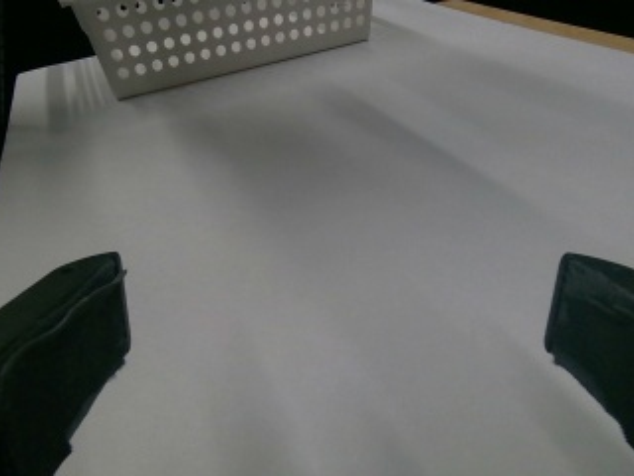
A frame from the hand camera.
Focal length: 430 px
Operator: which is nearer, point (175, 286) or the basket at pixel (228, 40)
Robot: Point (175, 286)
Operator: Verify: point (250, 40) has smaller depth from the camera than point (422, 300). Answer yes or no.
Robot: No
